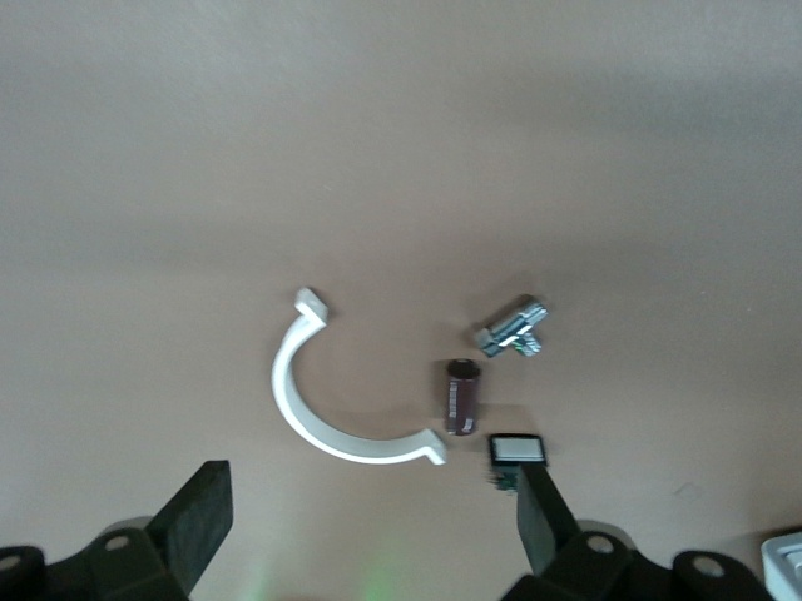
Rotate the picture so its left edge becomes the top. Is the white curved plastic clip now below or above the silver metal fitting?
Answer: above
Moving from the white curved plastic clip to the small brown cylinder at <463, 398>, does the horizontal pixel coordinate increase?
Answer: yes
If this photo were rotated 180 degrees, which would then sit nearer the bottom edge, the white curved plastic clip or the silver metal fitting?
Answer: the silver metal fitting
